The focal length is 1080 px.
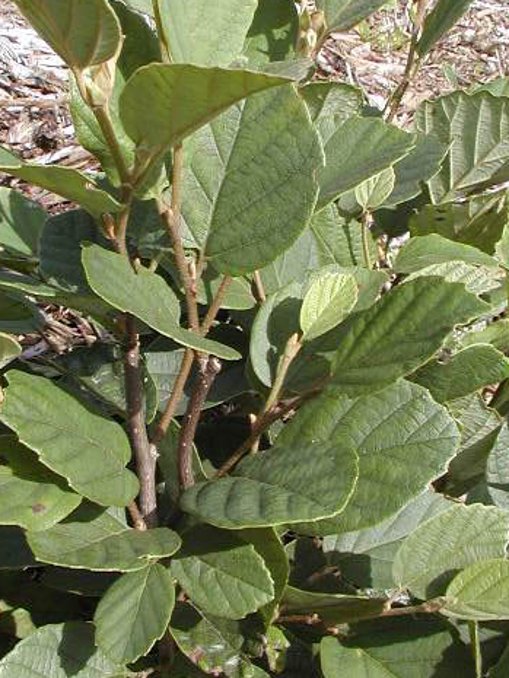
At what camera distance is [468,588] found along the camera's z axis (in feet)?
3.42

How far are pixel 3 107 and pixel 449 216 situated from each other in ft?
4.81

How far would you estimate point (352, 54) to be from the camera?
289cm

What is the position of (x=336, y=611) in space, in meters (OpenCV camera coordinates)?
(0.08, 0.28, 1.12)

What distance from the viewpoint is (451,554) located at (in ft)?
3.60

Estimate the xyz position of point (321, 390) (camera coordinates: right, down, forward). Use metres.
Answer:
(0.07, 0.05, 1.07)

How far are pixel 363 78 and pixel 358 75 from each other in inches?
0.7

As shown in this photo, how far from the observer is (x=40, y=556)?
3.03 ft

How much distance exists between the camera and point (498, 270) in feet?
4.44

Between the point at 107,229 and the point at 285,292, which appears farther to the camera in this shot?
the point at 285,292

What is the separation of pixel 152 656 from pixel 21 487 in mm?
383

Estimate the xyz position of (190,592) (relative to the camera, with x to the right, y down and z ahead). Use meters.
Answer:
(-0.06, 0.24, 1.03)

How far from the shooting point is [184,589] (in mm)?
1072

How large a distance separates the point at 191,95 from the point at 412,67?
27.7 inches

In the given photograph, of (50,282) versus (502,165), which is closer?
(50,282)

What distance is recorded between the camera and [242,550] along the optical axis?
40.7 inches

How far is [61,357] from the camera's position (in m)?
1.25

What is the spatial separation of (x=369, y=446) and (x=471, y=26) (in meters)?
2.38

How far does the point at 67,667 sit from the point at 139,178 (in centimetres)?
56

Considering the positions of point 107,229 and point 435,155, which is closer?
point 107,229

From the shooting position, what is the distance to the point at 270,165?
986 mm
